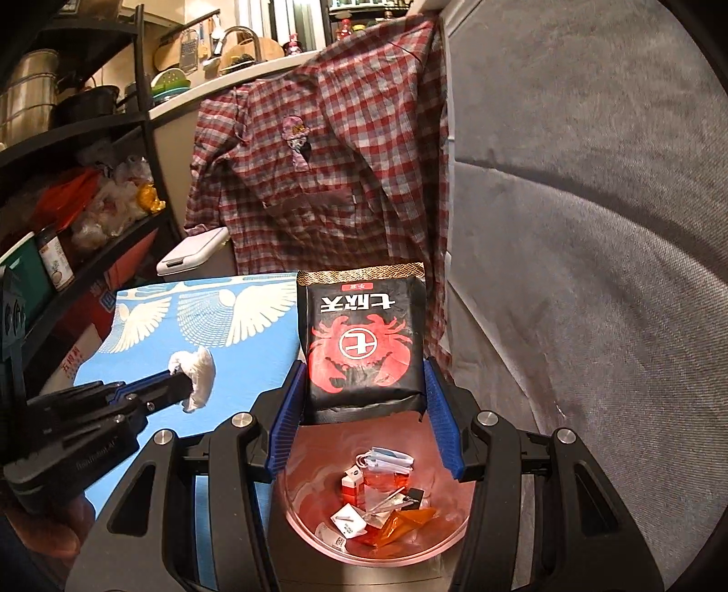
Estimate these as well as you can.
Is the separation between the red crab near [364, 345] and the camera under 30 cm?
Yes.
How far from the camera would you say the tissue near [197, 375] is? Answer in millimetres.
147 mm.
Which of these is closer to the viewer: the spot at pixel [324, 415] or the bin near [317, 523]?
The spot at pixel [324, 415].
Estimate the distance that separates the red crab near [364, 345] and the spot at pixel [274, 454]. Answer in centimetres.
6.5 cm.
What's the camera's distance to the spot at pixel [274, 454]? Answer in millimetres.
67 mm.
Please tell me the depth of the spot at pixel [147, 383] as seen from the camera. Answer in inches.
5.0 in.
